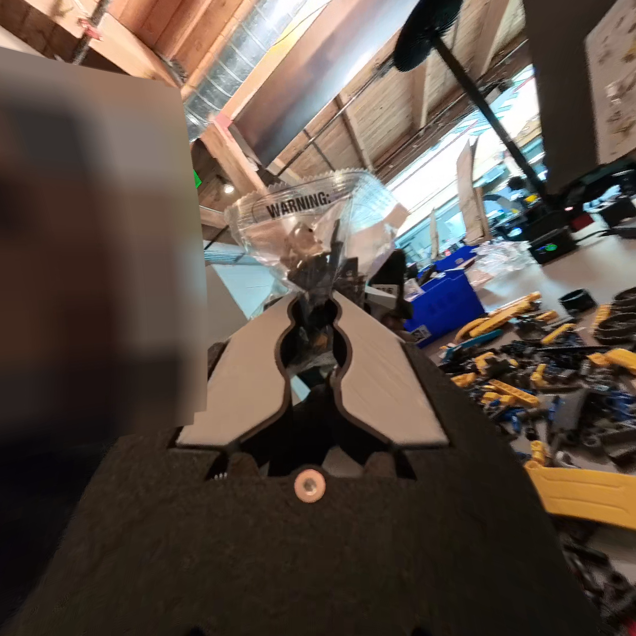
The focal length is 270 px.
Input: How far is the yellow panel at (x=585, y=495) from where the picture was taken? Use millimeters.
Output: 137 millimeters
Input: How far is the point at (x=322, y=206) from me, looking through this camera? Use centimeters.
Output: 11.8 centimeters
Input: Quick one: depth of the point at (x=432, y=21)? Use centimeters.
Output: 135.9 centimeters
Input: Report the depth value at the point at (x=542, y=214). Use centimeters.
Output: 361.0 centimeters
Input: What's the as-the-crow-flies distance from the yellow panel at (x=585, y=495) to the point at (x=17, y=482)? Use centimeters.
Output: 37.9 centimeters
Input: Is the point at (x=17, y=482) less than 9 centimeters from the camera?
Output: no
